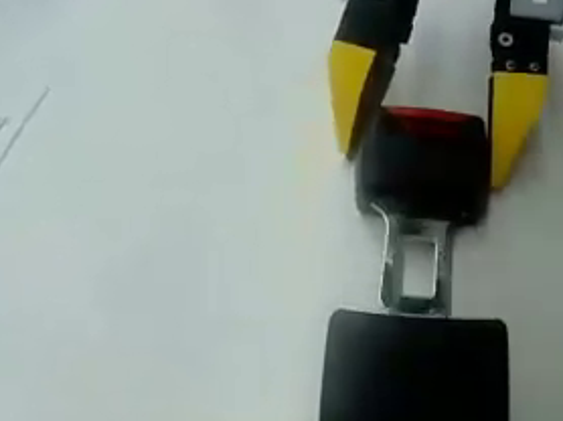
Question: Which one is more distant from the lens: the spot at pixel column 114, row 185 or the spot at pixel column 454, row 15? Answer in a sentence.
Answer: When the spot at pixel column 114, row 185 and the spot at pixel column 454, row 15 are compared by camera distance, the farther is the spot at pixel column 454, row 15.

Question: Compute the depth of the spot at pixel column 282, row 21 in camera coordinates. A rough figure will do. Answer in a sentence.
Answer: The distance between the camera and the spot at pixel column 282, row 21 comes out to 277 millimetres.

Question: what is distance of the spot at pixel column 559, row 251 to the camera
A rough figure will do. Answer in a sentence.
Answer: The z-distance from the camera to the spot at pixel column 559, row 251 is 139 millimetres.

Question: Estimate how far from the lens the spot at pixel column 314, row 399 is. A rough figure will do. Answer in a sentence.
Answer: The range from the camera to the spot at pixel column 314, row 399 is 126 millimetres.

Question: How far does the spot at pixel column 355, row 306 lie from the point of view of this shot? A rough figure will do. Answer in a sentence.
Answer: Relative to the camera, the spot at pixel column 355, row 306 sits at a depth of 143 millimetres.

